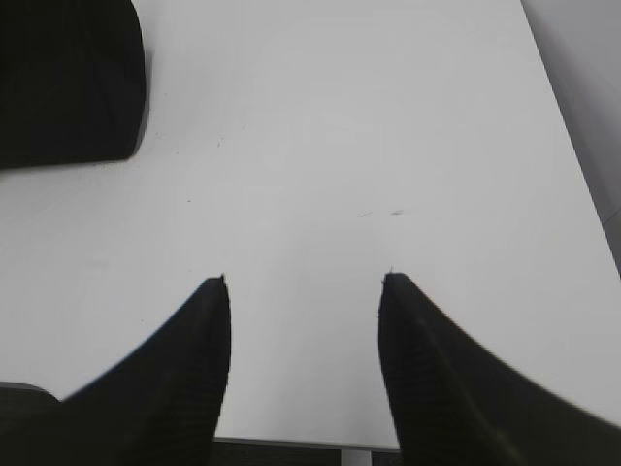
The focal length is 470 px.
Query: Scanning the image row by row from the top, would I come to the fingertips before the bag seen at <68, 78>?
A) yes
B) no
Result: B
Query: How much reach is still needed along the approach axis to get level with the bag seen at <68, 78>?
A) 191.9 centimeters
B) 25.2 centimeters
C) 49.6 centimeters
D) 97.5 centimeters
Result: B
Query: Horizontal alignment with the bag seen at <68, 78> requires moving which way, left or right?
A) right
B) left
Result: B
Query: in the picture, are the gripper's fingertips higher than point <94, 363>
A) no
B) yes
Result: B
